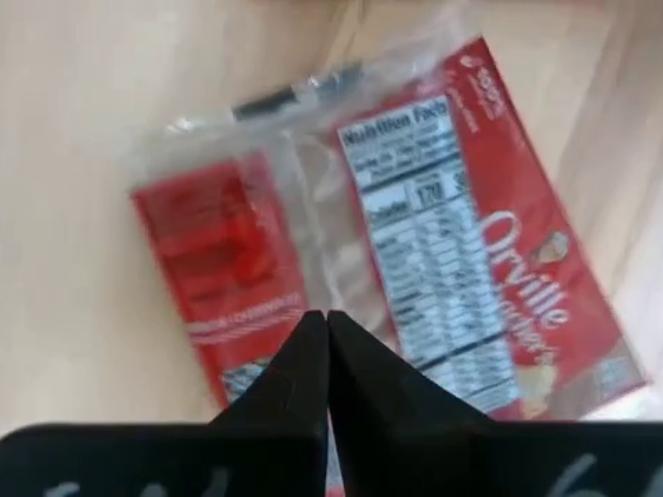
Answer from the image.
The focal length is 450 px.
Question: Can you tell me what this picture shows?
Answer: It shows red, plastic-wrapped Orville-branded packaging with a nutrition label, lying on a pale wood-like surface in front of my dark gripper.

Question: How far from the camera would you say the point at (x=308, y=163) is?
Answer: 133 millimeters

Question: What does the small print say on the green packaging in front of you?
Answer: The packaging is red, not green.

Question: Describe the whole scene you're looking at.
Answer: Red packaging in clear plastic lies tilted on a light, wood-like surface, with a white nutrition facts panel and the name Orville printed on it. The dark parts of my gripper cover the bottom of the view. Part of another reddish object shows at the top edge, and the image is somewhat blurry.

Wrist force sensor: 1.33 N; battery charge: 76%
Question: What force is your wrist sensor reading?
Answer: 1.33 N

